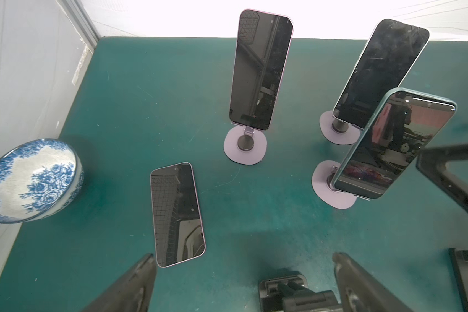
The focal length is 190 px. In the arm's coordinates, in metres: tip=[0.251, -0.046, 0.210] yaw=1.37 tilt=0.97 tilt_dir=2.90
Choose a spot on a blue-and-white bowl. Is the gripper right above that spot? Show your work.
Blue-and-white bowl: pixel (31, 181)
Going straight down, the gripper lands at: (237, 267)
Error right in the image: about -0.330 m
Error up in the image: about 0.111 m
Image right, in the arm's axes = (cos(yaw), sin(yaw)) = (cos(1.37), sin(1.37)) = (0.199, 0.980)
Image up, in the arm's axes = (-sin(yaw), cos(yaw)) = (-0.980, 0.199)
Move = error right * image right + error up * image up = -0.330 * (0.199, 0.980) + 0.111 * (-0.980, 0.199) = (-0.174, -0.301) m
Target = tip + move = (0.251, -0.046) + (-0.174, -0.301) = (0.077, -0.347) m
Length of the move = sqrt((-0.174)^2 + (-0.301)^2) = 0.348 m
Lined up (within 0.02 m)? 0.348 >= 0.02, so no
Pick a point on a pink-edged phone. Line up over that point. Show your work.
Pink-edged phone: pixel (260, 68)
Going straight down, the gripper lands at: (237, 267)
Error right in the image: about 0.021 m
Error up in the image: about 0.197 m
Image right, in the arm's axes = (cos(yaw), sin(yaw)) = (cos(1.37), sin(1.37)) = (0.199, 0.980)
Image up, in the arm's axes = (-sin(yaw), cos(yaw)) = (-0.980, 0.199)
Move = error right * image right + error up * image up = 0.021 * (0.199, 0.980) + 0.197 * (-0.980, 0.199) = (-0.189, 0.060) m
Target = tip + move = (0.251, -0.046) + (-0.189, 0.060) = (0.062, 0.014) m
Length of the move = sqrt((-0.189)^2 + 0.060^2) = 0.198 m
Already lined up (within 0.02 m)? 0.198 >= 0.02, so no
